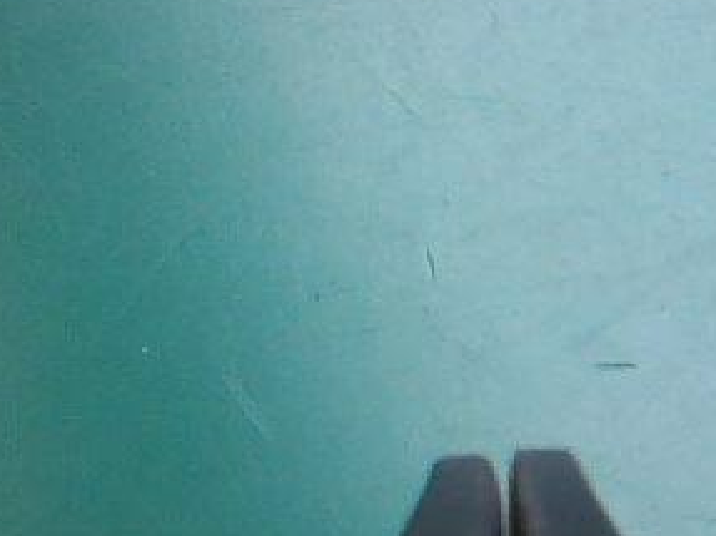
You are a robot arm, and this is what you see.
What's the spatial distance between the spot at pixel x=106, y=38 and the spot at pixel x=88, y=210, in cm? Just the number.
4.8
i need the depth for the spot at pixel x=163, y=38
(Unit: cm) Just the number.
32.1
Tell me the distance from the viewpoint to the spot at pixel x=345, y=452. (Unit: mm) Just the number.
279
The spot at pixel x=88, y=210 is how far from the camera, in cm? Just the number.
30.6
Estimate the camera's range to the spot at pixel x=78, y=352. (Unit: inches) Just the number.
11.5
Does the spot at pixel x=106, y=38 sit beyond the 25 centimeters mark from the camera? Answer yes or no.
yes
